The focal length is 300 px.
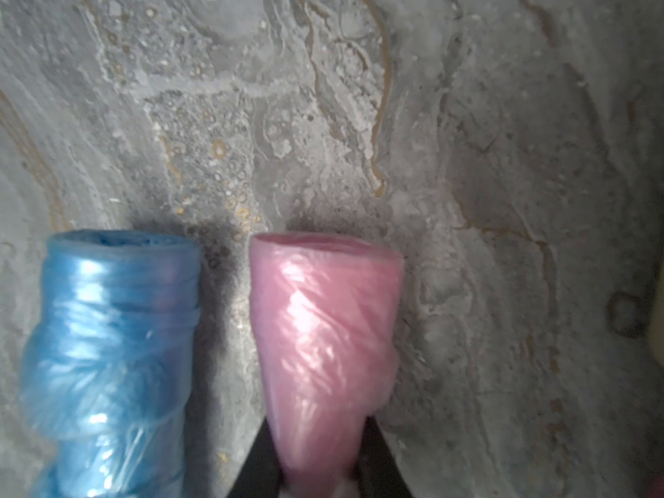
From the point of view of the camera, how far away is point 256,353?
10.0 cm

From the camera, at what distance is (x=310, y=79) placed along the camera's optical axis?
0.294 ft

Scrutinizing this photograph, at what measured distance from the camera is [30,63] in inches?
3.63

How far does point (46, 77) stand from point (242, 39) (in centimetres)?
6.7

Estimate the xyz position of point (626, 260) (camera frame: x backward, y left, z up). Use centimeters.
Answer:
(-9.3, -8.9, -0.3)

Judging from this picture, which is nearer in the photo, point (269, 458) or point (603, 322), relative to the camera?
point (269, 458)

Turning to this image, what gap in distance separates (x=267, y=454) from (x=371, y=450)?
24mm

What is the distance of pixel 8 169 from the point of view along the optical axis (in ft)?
0.32

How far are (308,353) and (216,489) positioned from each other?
0.08 meters

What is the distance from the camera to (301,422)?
6.8 centimetres

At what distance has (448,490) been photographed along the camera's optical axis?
104 mm

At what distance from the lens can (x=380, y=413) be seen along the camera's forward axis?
101 millimetres

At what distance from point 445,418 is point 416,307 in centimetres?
3.6

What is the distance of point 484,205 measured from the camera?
0.09 meters

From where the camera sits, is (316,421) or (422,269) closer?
(316,421)

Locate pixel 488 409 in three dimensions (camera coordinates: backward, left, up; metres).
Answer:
(-0.100, -0.050, -0.048)

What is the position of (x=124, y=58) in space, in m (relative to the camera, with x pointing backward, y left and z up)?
(-0.091, 0.067, 0.057)

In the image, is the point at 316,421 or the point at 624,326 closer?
the point at 316,421

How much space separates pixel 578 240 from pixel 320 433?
0.298ft

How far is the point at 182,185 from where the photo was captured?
9.5 centimetres

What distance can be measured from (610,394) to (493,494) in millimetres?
48
